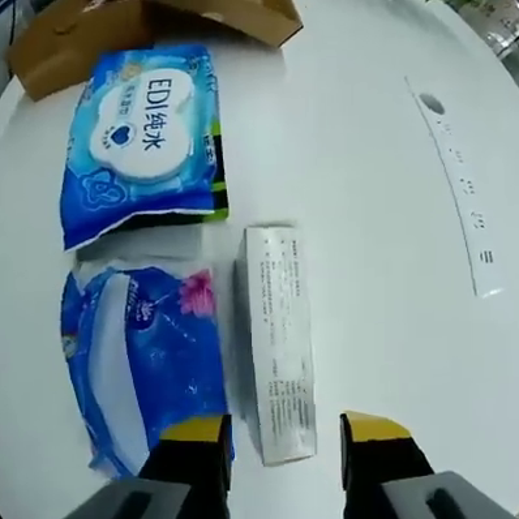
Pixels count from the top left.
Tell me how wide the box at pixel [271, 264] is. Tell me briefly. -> Just about 2.8 cm.
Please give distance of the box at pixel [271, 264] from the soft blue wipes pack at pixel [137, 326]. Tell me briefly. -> That's roughly 7.1 cm.
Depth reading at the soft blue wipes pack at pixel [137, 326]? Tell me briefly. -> Around 11.7 cm.
